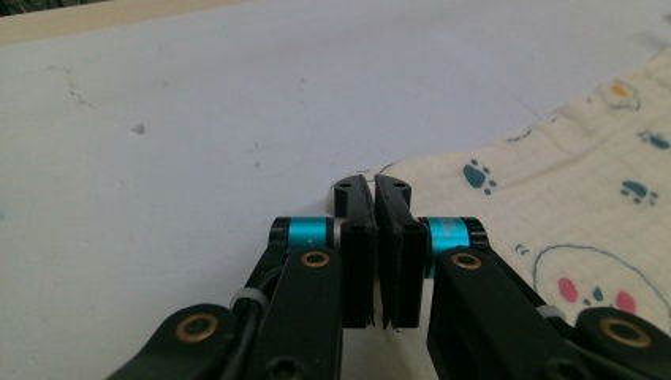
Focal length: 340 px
Input: I want to know how far the cloth located at [570, 182] is from the camera.
Output: 6.6 inches.
Input: Is point [584, 269] more distant from the camera than 10 inches?
Output: Nope.
Input: What's the distance from my viewpoint to point [151, 102]?
Output: 6.8 inches.
Input: Distance of the cloth located at [570, 182] relative to point [78, 34]?
Output: 11.1 inches.
